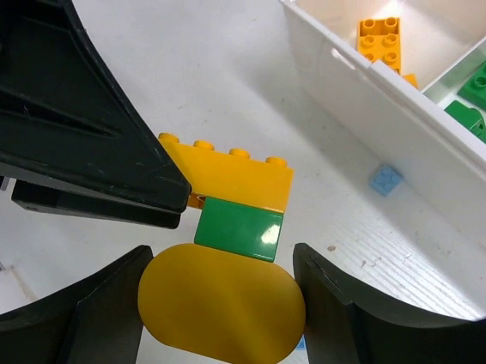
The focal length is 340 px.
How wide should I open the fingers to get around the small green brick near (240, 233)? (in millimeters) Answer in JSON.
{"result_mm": 18}
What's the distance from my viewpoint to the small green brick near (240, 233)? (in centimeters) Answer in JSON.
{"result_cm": 13.0}
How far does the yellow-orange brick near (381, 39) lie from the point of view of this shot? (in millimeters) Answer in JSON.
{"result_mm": 261}
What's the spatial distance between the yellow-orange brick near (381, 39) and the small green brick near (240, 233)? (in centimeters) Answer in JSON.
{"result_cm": 22.3}
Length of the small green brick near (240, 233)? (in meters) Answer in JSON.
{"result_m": 0.031}
